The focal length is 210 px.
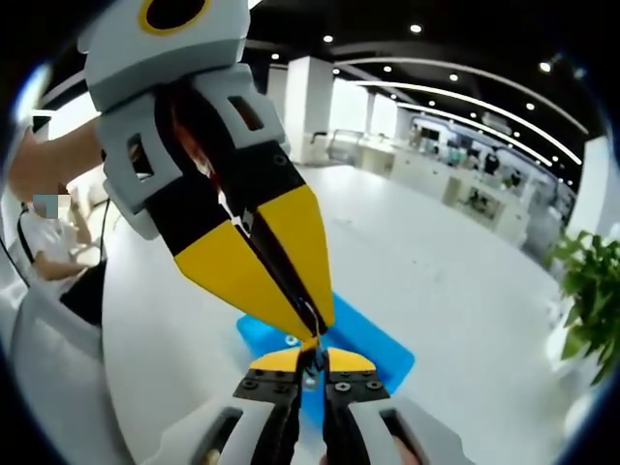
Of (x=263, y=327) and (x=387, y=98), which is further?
(x=387, y=98)

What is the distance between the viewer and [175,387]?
6.43 inches

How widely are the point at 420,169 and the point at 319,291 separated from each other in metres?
2.616

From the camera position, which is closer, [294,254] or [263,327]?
[294,254]

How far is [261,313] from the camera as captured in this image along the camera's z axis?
6.9cm

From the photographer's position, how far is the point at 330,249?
428 mm

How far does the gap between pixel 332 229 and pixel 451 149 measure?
4.493 meters

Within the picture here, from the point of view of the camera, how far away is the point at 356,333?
0.239 metres

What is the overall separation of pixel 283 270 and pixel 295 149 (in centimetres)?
401.6

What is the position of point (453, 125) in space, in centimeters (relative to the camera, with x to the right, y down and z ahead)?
(333.9, -287.0, 337.7)

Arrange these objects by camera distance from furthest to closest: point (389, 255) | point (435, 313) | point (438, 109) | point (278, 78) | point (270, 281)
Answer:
point (438, 109) > point (278, 78) > point (389, 255) > point (435, 313) > point (270, 281)

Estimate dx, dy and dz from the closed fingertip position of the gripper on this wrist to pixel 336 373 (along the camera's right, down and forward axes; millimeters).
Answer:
(6, -6, -48)

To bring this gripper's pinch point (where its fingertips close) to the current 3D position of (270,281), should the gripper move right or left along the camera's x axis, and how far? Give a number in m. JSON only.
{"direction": "left", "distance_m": 0.019}

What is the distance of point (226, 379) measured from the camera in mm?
192

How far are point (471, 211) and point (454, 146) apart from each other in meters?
1.974

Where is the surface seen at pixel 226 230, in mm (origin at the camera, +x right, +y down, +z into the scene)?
(-30, -5, 65)

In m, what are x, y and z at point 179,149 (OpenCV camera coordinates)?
(-0.051, -0.037, 0.060)

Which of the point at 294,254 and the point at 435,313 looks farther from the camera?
the point at 435,313

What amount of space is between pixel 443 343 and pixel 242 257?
325 mm

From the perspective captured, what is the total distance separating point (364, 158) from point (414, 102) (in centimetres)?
342.5

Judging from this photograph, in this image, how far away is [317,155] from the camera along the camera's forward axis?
3.275 metres

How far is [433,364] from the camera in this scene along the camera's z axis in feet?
0.718

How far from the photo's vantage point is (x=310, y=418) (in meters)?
0.166

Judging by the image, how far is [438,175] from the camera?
1.988m

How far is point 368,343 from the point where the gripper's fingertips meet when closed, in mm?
134

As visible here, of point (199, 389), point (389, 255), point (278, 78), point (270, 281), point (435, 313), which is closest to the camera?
point (270, 281)

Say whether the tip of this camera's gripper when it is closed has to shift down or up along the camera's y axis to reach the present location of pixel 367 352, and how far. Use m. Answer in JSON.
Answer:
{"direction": "down", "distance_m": 0.073}
